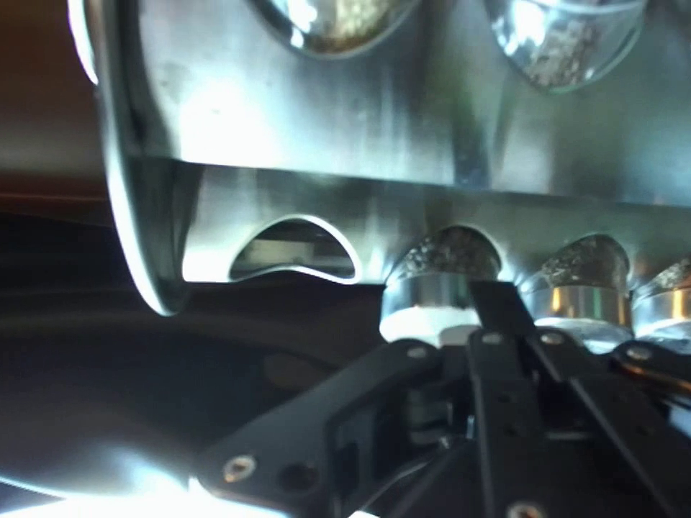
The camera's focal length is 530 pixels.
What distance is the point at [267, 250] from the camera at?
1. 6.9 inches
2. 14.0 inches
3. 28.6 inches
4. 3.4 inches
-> 1
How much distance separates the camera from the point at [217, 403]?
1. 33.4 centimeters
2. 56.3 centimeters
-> 1
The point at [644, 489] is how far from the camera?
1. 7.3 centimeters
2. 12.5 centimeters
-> 1
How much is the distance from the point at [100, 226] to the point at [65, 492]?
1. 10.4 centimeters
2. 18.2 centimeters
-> 2
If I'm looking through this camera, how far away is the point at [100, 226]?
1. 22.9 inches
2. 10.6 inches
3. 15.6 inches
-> 3
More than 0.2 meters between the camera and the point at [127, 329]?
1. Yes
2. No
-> 1
